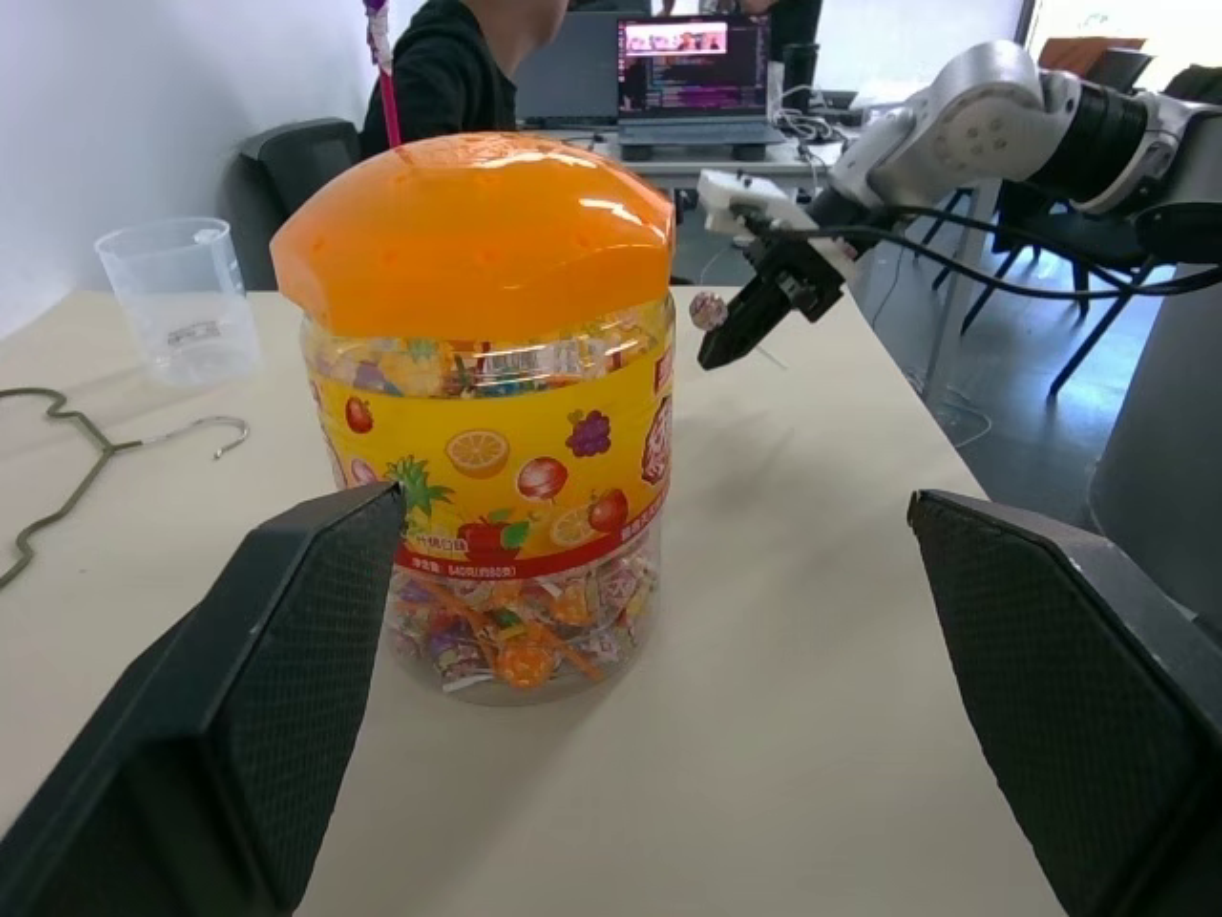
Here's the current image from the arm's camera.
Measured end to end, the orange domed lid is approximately 13.9cm.
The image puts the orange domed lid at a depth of 22.8cm.
